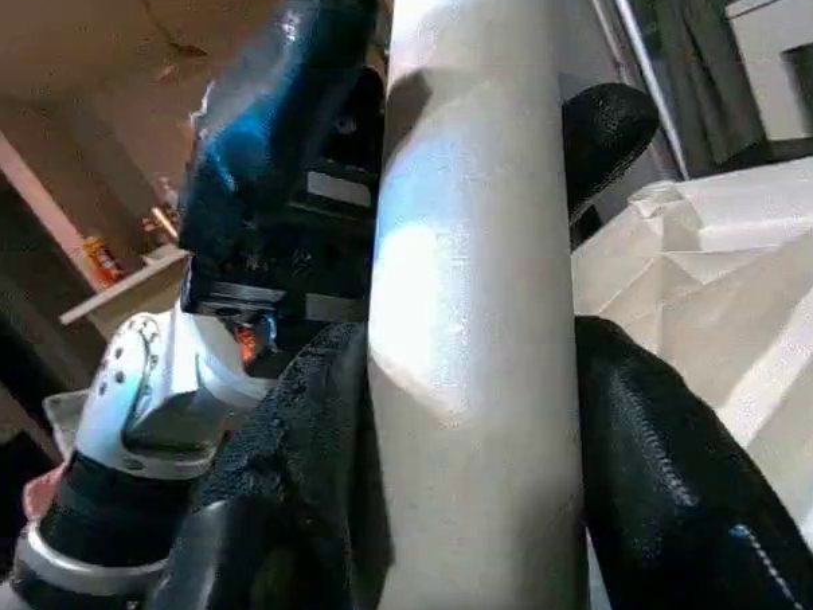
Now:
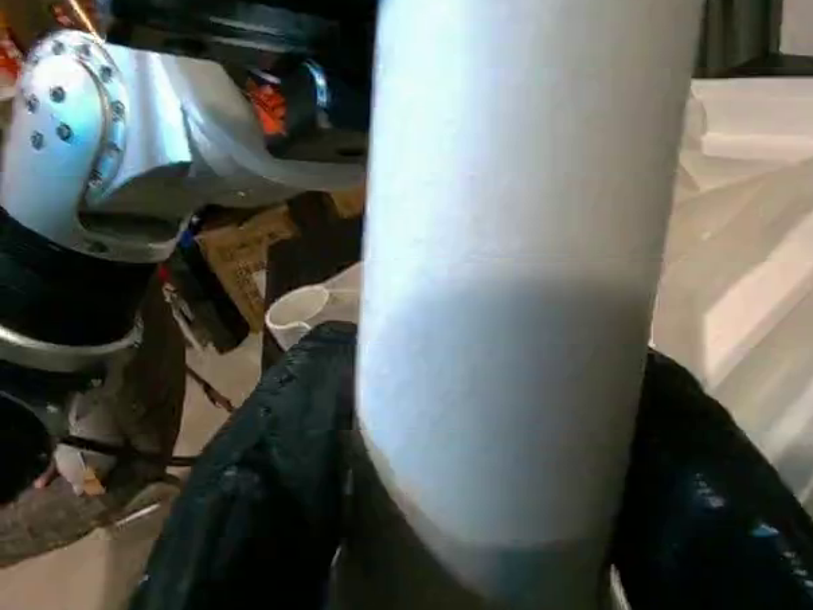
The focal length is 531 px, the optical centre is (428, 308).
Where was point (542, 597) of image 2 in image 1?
out of view
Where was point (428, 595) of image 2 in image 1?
out of view
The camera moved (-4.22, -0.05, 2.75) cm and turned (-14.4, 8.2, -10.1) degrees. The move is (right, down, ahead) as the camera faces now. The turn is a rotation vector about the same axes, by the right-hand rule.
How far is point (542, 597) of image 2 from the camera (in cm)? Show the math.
In image 1: out of view, so can't triangulate
Depth by eye: about 7.5 cm
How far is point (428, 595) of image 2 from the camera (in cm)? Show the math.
In image 1: out of view, so can't triangulate
Depth by eye: about 7.5 cm
